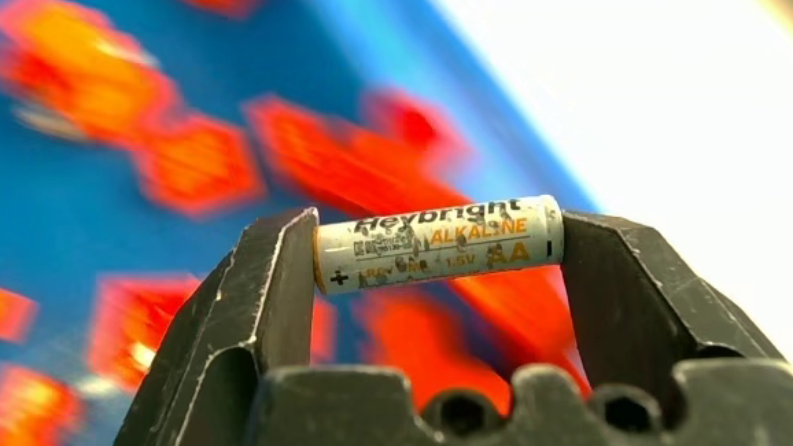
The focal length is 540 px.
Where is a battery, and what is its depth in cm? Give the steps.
Position in the image: (436, 244)
Edges: (433, 209), (443, 277)
Size in the image = √((443 − 433)² + (277 − 209)²) = 69 px
Actual size ≈ 1.3 cm
Distance = focal length × actual size / size in the image = 540 × 1.3 / 69 = 10.2 cm
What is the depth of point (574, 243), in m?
0.100
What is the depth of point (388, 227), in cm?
10.6
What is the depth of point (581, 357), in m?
0.097
